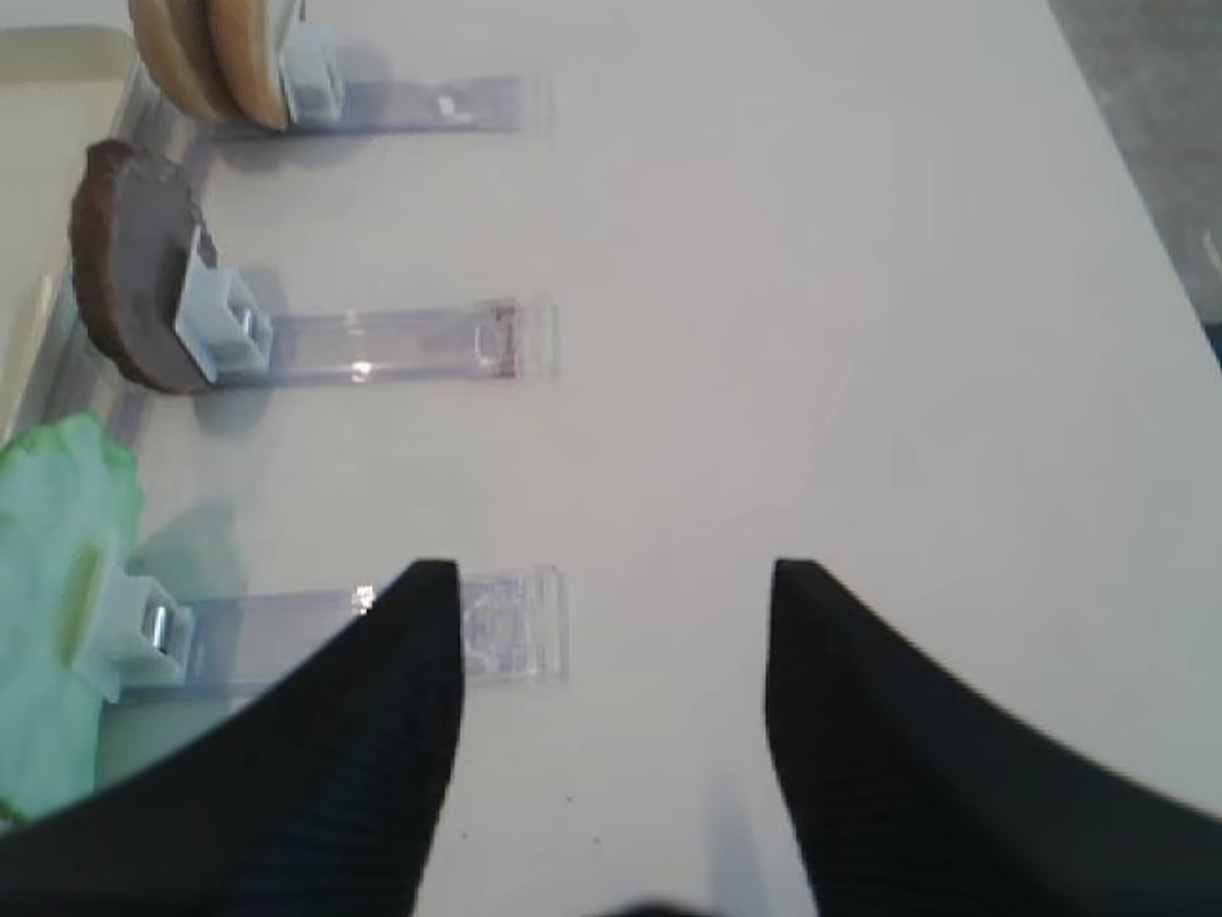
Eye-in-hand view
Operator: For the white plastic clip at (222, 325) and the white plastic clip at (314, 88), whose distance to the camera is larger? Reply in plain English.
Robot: The white plastic clip at (314, 88), it's more distant.
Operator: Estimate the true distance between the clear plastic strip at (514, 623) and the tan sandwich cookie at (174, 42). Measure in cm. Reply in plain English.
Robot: Best guess: 27.5 cm.
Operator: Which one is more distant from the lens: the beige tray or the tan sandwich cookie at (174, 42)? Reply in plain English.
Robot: The beige tray is further.
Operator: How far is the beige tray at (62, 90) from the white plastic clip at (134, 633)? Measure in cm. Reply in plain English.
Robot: Straight line: 32.8 cm.
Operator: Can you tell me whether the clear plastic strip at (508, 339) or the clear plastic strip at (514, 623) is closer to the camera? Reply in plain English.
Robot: It's the clear plastic strip at (514, 623).
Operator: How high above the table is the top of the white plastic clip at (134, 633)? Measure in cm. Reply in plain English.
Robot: Its top is 4.6 cm up.
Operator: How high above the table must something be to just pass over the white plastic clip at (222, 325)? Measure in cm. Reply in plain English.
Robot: It reaches 4.4 cm.
